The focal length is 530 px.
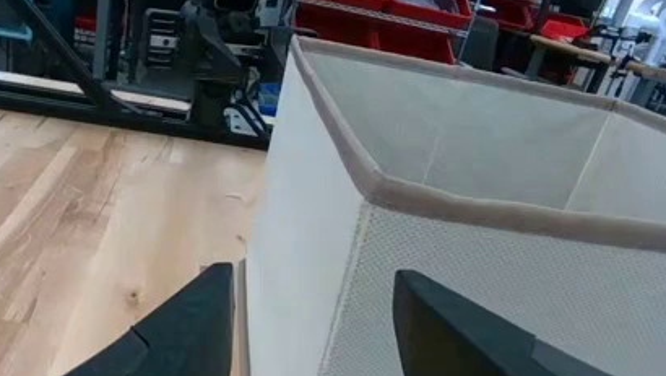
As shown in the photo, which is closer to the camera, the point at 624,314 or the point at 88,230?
the point at 624,314

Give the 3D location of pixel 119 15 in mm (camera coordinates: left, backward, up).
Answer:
(1138, -2679, 916)

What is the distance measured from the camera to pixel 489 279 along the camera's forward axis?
0.178 meters

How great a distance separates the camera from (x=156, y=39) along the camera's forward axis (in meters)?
0.495

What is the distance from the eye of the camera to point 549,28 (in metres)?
4.076

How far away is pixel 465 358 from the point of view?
0.078 m

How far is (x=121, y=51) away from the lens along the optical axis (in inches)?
111.36

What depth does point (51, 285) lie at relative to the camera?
376mm

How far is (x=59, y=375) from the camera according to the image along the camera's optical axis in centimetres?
30.1

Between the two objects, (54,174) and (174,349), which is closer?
(174,349)

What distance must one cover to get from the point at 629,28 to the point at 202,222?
3.579 metres

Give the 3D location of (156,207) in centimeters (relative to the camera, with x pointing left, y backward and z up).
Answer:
(18.5, -53.1, -2.0)

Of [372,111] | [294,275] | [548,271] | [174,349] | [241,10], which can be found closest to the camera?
[174,349]

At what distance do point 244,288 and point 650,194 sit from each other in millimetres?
303

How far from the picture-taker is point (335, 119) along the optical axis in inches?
8.55

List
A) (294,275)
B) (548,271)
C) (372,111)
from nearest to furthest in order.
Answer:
(548,271) < (294,275) < (372,111)

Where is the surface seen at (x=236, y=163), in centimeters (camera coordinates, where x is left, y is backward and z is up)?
(13.1, -69.4, 3.2)

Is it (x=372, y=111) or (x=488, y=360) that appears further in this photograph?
(x=372, y=111)

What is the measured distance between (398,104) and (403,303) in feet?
1.127

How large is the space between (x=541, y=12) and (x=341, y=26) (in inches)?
65.41

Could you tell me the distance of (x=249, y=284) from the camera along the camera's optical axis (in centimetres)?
41.4

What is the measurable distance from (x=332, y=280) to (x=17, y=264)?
1.046 ft

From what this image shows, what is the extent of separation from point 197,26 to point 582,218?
1.364 ft
